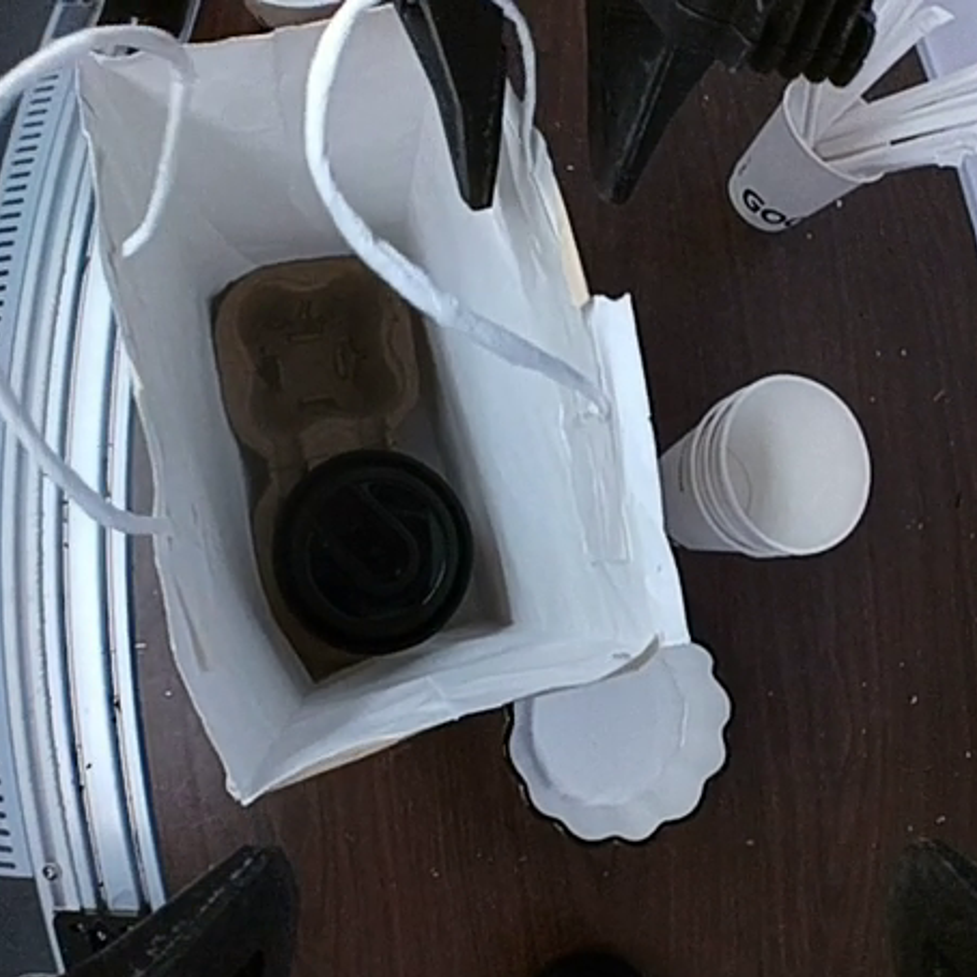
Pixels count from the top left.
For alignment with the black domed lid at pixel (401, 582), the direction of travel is left.
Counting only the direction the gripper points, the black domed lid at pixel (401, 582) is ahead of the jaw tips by 22.8 cm.
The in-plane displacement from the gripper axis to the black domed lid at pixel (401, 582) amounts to 8.6 cm left and 7.6 cm down.
